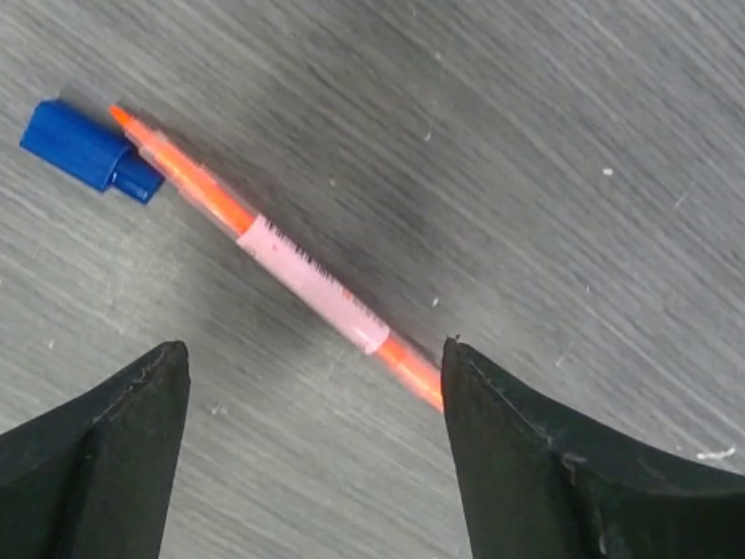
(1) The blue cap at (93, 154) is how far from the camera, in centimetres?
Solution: Around 15 centimetres.
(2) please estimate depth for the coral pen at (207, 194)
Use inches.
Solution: It's roughly 6 inches from the lens.
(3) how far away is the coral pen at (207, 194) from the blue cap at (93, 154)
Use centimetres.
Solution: Around 3 centimetres, point to point.
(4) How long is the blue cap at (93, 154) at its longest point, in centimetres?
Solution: 3 centimetres or so.
